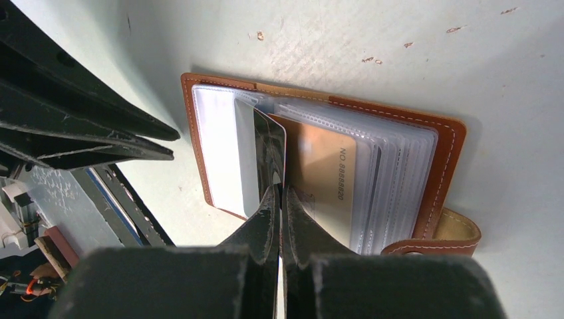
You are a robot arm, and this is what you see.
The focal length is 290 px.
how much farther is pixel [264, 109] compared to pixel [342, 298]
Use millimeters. 117 mm
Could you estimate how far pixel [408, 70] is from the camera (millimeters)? 112 mm
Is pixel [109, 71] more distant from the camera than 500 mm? no
